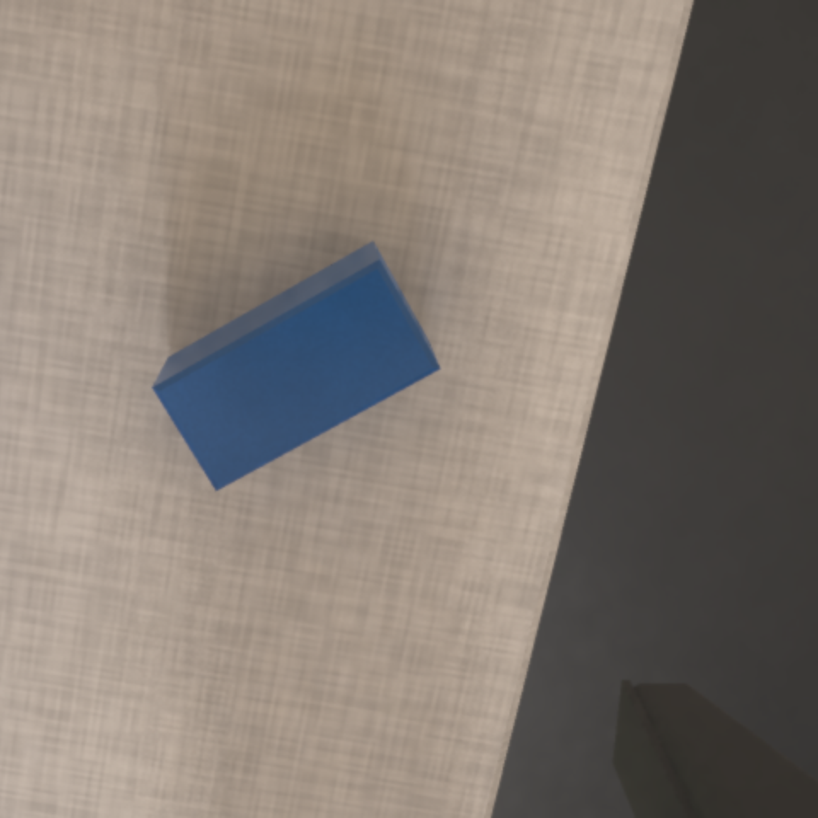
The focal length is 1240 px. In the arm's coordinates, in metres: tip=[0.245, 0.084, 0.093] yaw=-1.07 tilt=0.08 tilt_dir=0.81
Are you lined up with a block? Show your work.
Block: at (295, 367)
Where the gripper would land: (297, 410)
Gap right in the image ≈ 0.000 m
Gap up in the image ≈ 0.008 m
Image right, in the arm's axes = (cos(yaw), sin(yaw)) = (cos(-1.07), sin(-1.07)) = (0.480, -0.877)
Image up, in the arm's axes = (-sin(yaw), cos(yaw)) = (0.877, 0.480)
Move = gap right × image right + gap up × image up = 0.000 × (0.480, -0.877) + 0.008 × (0.877, 0.480) = (0.007, 0.004) m
Goal = tip + move = (0.245, 0.084) + (0.007, 0.004) = (0.252, 0.088) m
Length of the move = √(0.007² + 0.004²) = 0.008 m
Lined up (within 0.02 m)? 0.008 < 0.02, so yes
